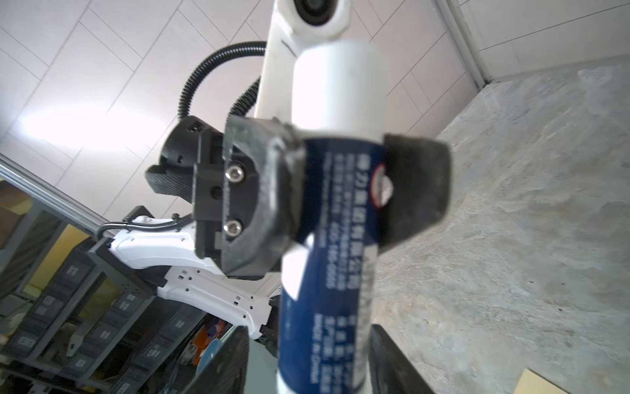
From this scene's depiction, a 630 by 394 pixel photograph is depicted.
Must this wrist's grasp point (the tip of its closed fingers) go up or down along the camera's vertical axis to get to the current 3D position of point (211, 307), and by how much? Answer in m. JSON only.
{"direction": "down", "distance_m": 0.110}

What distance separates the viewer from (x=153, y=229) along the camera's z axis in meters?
0.29

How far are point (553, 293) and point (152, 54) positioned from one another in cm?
87.0

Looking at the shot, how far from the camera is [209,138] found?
0.12 m

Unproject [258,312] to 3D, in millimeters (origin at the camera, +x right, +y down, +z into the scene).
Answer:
(-86, 177, 418)

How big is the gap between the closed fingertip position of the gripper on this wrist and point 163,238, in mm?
265

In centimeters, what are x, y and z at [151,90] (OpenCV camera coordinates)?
(-39.5, -29.5, 57.2)

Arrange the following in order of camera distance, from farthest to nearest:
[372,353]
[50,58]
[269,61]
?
[50,58]
[269,61]
[372,353]

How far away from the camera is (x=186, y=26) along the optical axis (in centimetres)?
53.9

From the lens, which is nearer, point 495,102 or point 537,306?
point 537,306

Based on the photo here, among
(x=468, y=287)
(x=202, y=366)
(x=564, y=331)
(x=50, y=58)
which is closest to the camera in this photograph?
(x=564, y=331)

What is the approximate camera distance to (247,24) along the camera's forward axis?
1.808 feet

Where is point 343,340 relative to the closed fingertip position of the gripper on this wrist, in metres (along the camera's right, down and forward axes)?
(0.010, -0.024, -0.045)

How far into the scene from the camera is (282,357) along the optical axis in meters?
0.06

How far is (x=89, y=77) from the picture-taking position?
548mm

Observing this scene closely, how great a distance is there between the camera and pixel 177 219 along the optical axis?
0.29 metres

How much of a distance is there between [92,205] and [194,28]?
540mm

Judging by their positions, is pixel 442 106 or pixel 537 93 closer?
pixel 537 93

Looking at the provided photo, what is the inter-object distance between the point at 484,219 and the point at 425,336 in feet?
0.71

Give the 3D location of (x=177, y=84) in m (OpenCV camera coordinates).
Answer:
(-0.328, -0.312, 0.574)

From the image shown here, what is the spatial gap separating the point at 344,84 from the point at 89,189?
33.52 inches

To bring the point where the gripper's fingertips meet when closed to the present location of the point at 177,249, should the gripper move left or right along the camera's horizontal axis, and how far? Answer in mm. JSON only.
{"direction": "left", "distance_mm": 162}

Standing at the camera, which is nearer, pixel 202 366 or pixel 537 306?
pixel 537 306

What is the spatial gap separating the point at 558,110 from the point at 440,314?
41.9 centimetres

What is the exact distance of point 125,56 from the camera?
0.54 m

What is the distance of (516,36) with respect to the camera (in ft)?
1.68

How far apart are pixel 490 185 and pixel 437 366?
31.9 cm
